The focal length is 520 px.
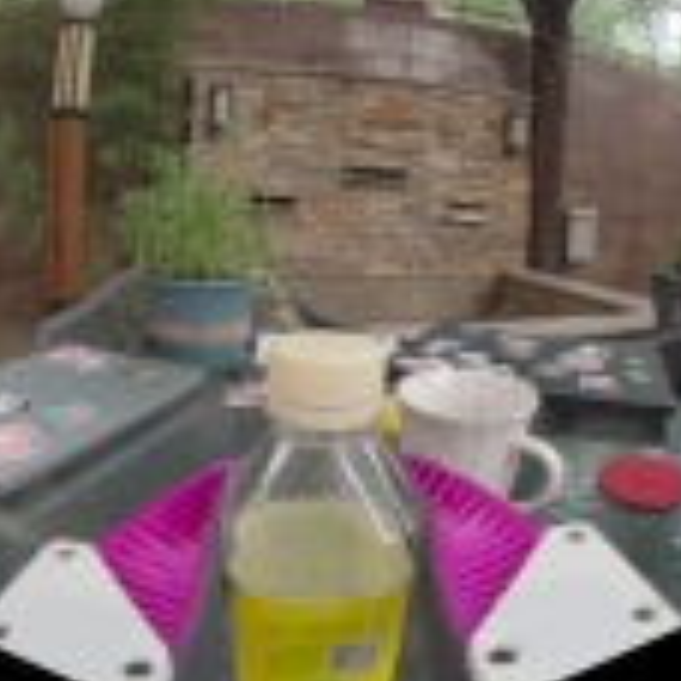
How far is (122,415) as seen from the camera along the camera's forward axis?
1.545 feet

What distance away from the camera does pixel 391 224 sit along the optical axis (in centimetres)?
364.5

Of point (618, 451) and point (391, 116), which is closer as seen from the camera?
point (618, 451)

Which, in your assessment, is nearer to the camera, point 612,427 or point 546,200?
point 612,427

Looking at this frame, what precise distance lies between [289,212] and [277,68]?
3.296ft

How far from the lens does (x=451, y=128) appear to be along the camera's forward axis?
3.538 m

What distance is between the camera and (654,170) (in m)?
3.798

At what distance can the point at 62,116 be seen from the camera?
2137 mm

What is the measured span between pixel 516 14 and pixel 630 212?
1.895 meters

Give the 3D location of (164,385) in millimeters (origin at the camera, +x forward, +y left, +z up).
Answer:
(561, 195, -54)

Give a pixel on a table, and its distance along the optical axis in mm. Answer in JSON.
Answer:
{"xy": [128, 468], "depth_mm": 414}

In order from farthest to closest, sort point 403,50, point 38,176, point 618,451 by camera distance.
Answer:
point 403,50 > point 38,176 > point 618,451

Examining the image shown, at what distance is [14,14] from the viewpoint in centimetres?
208.5

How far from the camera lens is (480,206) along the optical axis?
3.733 m

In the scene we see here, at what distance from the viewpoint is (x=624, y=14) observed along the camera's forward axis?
10.964ft

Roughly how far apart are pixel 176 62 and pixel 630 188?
3.660 metres

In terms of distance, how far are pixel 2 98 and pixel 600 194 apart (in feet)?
14.129

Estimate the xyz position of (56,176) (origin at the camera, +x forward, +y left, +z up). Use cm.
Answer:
(222.2, 141.2, 77.2)
